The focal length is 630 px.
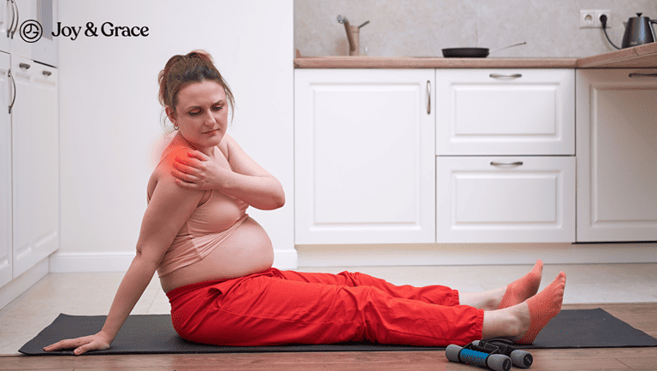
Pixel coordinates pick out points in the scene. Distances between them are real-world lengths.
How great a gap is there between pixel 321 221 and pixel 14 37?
4.55 ft

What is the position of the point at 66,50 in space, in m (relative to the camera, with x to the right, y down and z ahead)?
(-1.11, -0.57, 2.65)

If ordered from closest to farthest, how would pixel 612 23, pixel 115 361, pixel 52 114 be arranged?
1. pixel 115 361
2. pixel 52 114
3. pixel 612 23

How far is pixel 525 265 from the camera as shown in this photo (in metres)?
2.84

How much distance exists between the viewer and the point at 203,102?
56.9 inches

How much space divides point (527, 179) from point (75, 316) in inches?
75.3

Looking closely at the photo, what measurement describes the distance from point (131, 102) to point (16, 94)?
22.4 inches

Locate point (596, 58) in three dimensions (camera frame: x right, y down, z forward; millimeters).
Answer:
(1123, -532, 2633)

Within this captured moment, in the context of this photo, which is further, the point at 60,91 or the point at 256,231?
the point at 60,91

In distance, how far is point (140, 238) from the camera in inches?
59.2

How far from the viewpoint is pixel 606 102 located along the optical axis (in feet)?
9.11

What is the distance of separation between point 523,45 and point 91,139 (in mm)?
2256

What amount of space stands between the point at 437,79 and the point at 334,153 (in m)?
0.56

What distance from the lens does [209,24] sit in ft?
8.81

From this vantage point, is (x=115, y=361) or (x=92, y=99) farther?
(x=92, y=99)

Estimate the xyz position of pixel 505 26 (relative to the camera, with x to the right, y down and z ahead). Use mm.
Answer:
(953, -856, 3393)

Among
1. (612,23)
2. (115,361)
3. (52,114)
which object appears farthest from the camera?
(612,23)

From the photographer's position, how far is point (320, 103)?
275 centimetres

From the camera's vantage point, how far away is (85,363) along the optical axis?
1.48 metres

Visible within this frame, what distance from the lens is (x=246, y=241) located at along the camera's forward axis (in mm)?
1605

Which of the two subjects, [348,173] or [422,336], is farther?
[348,173]

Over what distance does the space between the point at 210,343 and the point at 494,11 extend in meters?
2.53

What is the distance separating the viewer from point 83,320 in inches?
74.2
